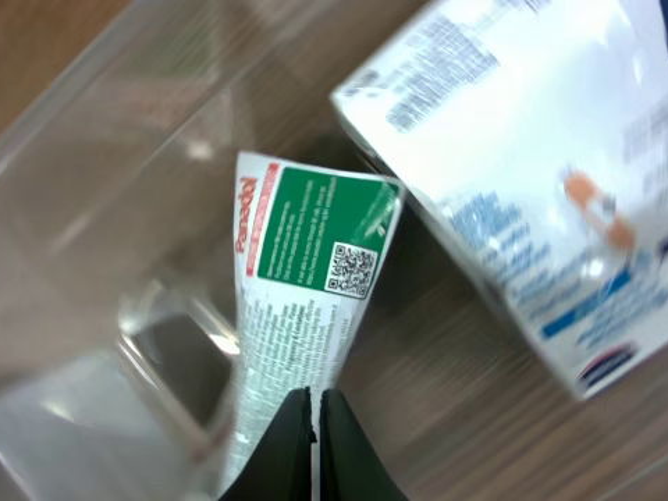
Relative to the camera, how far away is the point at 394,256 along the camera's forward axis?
166 millimetres

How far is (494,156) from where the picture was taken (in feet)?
0.397

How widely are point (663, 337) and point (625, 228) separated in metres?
0.030

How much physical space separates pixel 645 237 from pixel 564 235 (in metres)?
0.020

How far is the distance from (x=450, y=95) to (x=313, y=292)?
0.209 feet

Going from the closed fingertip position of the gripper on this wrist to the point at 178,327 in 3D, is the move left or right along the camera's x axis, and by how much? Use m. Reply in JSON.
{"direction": "left", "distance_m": 0.058}

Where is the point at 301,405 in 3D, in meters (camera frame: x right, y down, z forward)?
(-0.006, 0.029, 0.083)

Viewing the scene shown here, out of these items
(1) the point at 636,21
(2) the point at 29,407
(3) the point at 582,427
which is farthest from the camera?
(2) the point at 29,407

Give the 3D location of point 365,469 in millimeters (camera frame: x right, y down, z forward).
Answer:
(4, 30, 62)

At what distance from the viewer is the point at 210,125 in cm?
16.9

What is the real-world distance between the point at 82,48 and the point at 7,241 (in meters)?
0.086

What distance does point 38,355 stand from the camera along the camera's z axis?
7.31 inches

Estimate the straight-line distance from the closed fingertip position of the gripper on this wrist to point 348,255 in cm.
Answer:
3.9

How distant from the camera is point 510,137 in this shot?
0.120 m

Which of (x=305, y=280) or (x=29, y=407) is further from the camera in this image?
(x=29, y=407)

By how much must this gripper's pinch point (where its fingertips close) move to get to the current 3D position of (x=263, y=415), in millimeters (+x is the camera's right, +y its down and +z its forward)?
(-15, 10, 26)

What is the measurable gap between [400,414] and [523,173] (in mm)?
99

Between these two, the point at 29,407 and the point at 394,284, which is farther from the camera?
the point at 29,407

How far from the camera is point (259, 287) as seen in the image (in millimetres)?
118

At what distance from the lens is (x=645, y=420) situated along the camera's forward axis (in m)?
0.161

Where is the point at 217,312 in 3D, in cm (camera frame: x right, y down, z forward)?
(-4.5, 2.4, 17.5)

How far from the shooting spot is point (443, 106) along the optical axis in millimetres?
122

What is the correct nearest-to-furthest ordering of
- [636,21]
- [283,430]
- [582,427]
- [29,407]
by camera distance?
[283,430] → [636,21] → [582,427] → [29,407]

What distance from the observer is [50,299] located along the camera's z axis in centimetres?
18.3

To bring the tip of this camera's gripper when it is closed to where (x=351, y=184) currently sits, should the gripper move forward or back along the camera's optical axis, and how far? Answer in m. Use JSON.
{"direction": "forward", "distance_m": 0.019}

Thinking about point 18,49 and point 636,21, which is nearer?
point 636,21

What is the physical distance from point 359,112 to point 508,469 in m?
0.139
